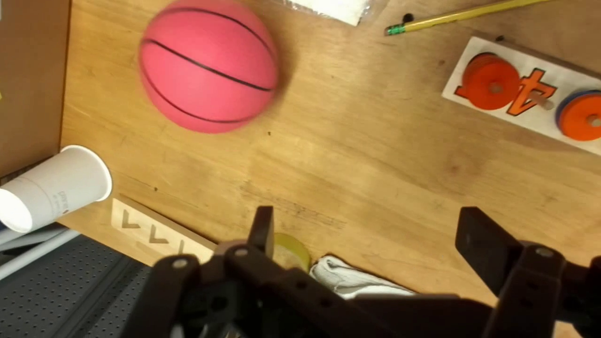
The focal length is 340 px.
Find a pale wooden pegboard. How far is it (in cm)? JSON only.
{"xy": [540, 120], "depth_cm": 29.8}
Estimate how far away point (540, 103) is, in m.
0.287
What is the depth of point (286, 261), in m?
0.422
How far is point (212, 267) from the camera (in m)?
0.115
